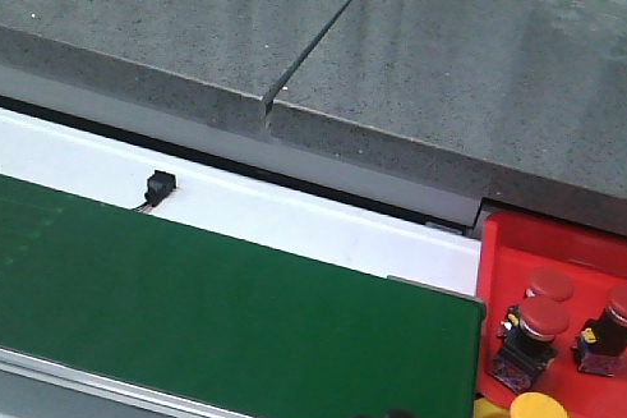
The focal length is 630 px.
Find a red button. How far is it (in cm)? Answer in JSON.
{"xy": [549, 281], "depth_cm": 49.3}
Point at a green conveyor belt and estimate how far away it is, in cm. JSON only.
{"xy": [296, 341], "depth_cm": 41.4}
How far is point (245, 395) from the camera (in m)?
0.377
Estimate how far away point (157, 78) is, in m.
0.598
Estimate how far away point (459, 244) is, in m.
0.636
